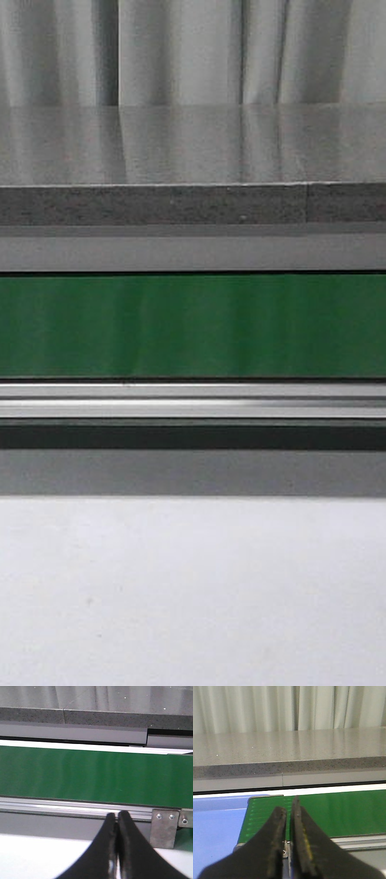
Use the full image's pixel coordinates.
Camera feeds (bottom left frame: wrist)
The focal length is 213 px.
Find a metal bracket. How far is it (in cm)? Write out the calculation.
Position in the image: (165, 827)
Opposite edges: (151, 827), (176, 830)
Size in the image = sqrt((176 - 151)^2 + (830 - 827)^2) = 25 px
Physical size: about 3.3 cm
Depth = focal length * physical size / size in the image = 213 * 3.3 / 25 = 28.1 cm
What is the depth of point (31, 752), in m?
0.399
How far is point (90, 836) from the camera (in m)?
0.324
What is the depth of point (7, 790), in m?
0.300
